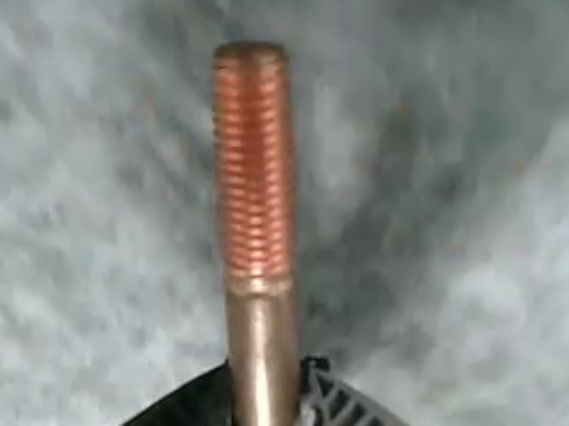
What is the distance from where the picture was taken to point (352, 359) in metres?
0.130

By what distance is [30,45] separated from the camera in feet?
0.379

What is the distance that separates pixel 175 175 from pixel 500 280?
0.169ft

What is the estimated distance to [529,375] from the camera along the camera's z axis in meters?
0.127

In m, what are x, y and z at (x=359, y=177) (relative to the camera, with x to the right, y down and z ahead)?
(0.011, -0.005, 0.117)

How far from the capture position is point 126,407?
141 mm

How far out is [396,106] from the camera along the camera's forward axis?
11.2 centimetres

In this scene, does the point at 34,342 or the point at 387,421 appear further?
the point at 34,342

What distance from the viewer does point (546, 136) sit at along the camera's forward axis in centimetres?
11.1

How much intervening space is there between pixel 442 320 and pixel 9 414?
82 mm

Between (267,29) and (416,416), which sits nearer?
(267,29)

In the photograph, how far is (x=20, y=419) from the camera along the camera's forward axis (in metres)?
0.146

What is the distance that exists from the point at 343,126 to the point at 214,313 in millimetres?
38

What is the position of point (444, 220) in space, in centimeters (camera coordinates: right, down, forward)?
(2.4, 0.1, 11.8)

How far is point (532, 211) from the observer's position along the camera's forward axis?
4.56 inches

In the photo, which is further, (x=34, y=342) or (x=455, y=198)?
(x=34, y=342)

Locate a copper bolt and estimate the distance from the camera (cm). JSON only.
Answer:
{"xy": [253, 184], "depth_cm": 10.3}
